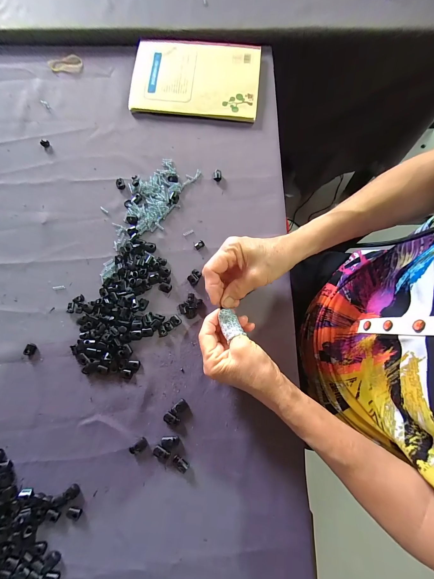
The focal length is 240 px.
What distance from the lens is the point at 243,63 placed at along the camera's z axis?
41.7 centimetres

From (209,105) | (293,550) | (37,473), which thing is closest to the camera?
(293,550)

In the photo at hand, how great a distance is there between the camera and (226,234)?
1.160 feet

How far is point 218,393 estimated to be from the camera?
0.991 ft

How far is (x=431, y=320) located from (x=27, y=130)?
61.0cm

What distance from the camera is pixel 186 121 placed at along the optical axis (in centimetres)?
40.6

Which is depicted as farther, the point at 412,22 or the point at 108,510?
the point at 412,22

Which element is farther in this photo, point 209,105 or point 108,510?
point 209,105

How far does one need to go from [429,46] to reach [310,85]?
210 millimetres

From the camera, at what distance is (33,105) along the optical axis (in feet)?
1.35

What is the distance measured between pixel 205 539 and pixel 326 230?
38.6 centimetres

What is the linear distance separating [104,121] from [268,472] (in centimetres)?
57.4

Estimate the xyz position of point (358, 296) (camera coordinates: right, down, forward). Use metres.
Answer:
(0.188, 0.009, 0.314)

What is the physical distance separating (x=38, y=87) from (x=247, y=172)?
1.300 ft

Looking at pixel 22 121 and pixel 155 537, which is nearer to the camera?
pixel 155 537

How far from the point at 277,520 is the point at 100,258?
0.40m

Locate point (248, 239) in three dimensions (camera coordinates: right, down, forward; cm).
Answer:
(3.6, -5.7, 27.3)

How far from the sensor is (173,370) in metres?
0.31

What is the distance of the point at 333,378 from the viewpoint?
304 millimetres

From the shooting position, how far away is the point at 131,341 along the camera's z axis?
314mm

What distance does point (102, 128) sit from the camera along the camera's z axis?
1.314 ft

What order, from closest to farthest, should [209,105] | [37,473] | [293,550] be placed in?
[293,550]
[37,473]
[209,105]

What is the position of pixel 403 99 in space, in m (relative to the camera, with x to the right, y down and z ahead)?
(0.423, -0.428, 0.553)
